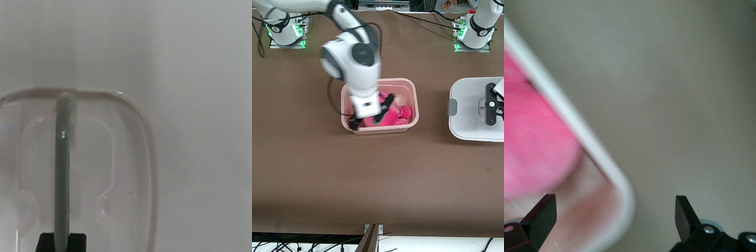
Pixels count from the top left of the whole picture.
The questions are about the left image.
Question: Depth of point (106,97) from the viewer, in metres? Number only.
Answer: 0.216

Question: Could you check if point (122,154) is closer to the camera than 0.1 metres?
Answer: no

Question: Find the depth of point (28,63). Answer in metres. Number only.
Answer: 0.198

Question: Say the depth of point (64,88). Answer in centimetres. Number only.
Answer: 20.7

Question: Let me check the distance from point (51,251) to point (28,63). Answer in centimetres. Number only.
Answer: 10.6

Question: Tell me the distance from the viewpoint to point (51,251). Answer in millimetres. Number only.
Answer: 142

